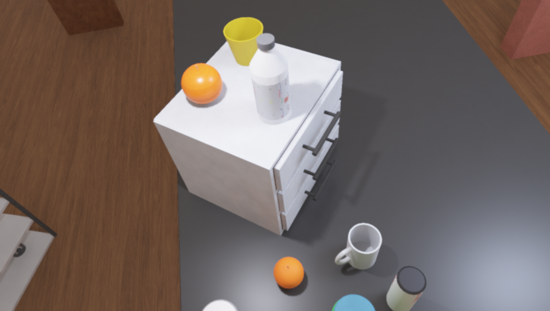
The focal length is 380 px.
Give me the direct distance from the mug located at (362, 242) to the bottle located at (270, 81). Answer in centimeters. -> 44.9 cm
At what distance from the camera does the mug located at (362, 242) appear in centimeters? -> 88.7 cm
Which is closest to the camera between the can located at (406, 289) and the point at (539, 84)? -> the can located at (406, 289)
